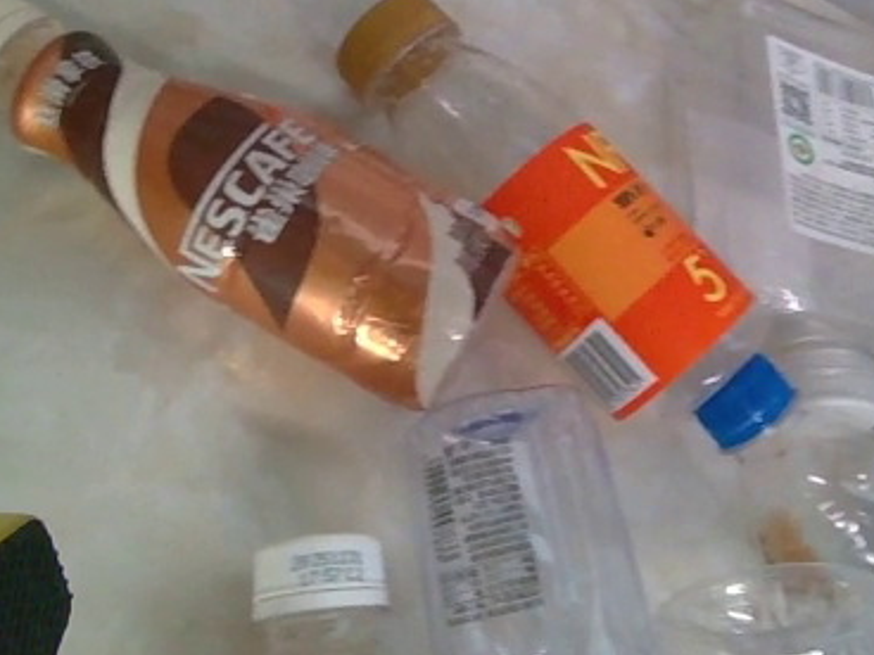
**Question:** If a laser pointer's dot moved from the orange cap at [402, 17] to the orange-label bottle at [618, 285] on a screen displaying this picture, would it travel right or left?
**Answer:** right

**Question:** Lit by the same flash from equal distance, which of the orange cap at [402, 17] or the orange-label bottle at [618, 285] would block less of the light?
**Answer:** the orange cap

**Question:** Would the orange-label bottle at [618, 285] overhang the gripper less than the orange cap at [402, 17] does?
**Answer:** no

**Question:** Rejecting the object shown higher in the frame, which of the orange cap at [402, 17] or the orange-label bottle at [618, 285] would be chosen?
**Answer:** the orange-label bottle

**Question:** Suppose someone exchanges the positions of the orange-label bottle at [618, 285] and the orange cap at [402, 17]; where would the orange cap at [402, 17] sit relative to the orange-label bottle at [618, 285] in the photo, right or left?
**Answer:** right

